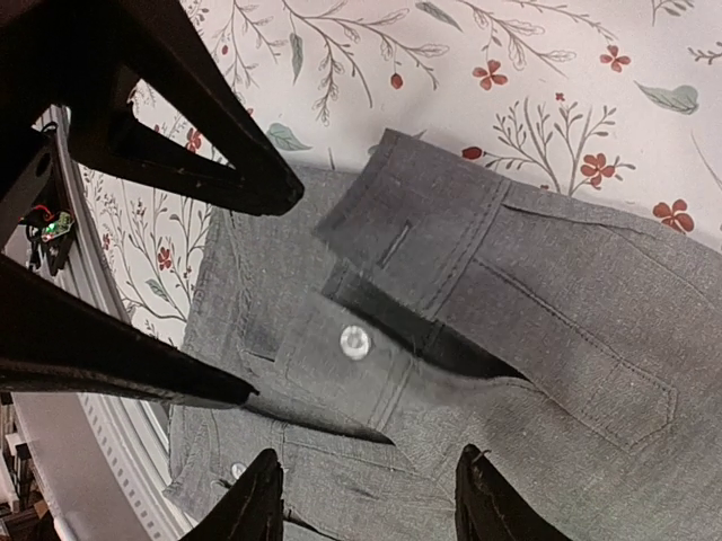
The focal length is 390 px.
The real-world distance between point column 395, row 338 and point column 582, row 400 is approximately 3.0 inches.
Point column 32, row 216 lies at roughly 11.8 inches from the camera.
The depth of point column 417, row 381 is 5.6 inches.
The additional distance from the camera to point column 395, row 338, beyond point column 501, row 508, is 3.4 inches.
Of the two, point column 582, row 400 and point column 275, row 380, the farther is point column 275, row 380.
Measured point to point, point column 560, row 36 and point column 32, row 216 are 18.4 inches apart.
